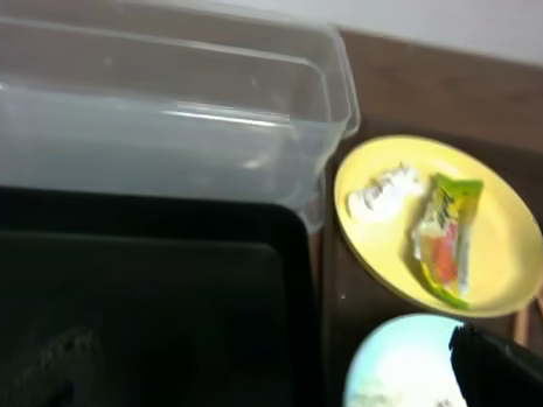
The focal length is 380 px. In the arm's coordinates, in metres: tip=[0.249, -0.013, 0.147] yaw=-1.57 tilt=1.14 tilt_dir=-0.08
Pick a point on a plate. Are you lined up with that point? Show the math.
Plate: at (493, 274)
Where the gripper would land if lowered vertically: below the image
Offset right in the image ≈ 0.214 m
Offset up in the image ≈ 0.123 m
Image right, in the arm's axes = (cos(yaw), sin(yaw)) = (cos(-1.57), sin(-1.57)) = (0.001, -1.000)
Image up, in the arm's axes = (-sin(yaw), cos(yaw)) = (1.000, 0.001)
Move = offset right * image right + offset up * image up = 0.214 * (0.001, -1.000) + 0.123 * (1.000, 0.001) = (0.123, -0.214) m
New position = tip + move = (0.249, -0.013) + (0.123, -0.214) = (0.372, -0.227) m
Length of the move = sqrt(0.123^2 + (-0.214)^2) = 0.247 m
Lined up (within 0.02 m)? 0.247 >= 0.02, so no
